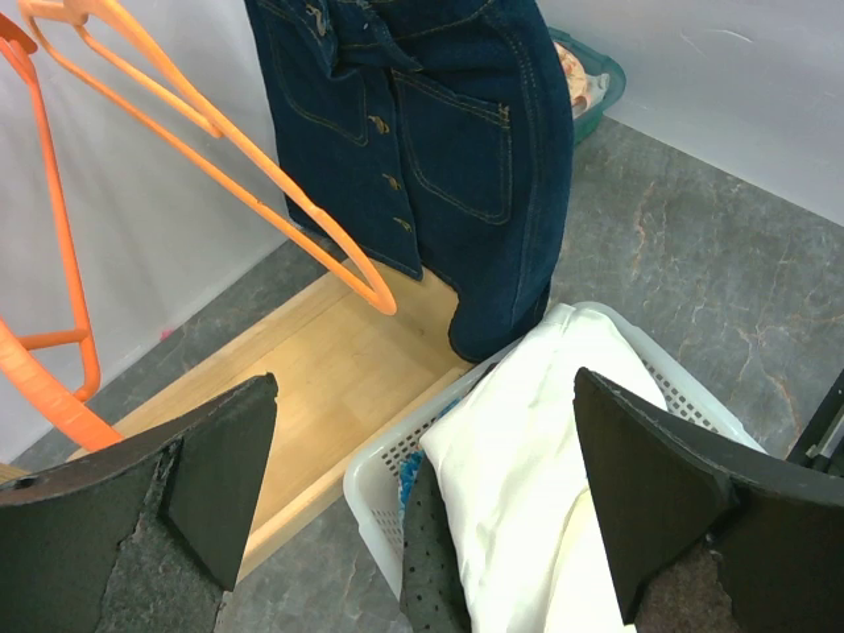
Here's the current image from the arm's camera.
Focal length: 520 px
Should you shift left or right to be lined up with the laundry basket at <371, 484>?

In this image, the laundry basket at <371, 484> sits on the gripper's left.

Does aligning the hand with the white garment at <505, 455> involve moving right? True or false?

true

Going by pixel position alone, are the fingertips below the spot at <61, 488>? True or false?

False.

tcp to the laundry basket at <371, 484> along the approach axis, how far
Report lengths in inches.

Along where the gripper points, the separation between its tips and the laundry basket at <371, 484> is 4.8 in.

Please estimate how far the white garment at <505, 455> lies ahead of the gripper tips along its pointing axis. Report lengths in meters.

The gripper's remaining advance to be level with the white garment at <505, 455> is 0.110 m.

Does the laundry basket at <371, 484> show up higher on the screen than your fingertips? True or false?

False.

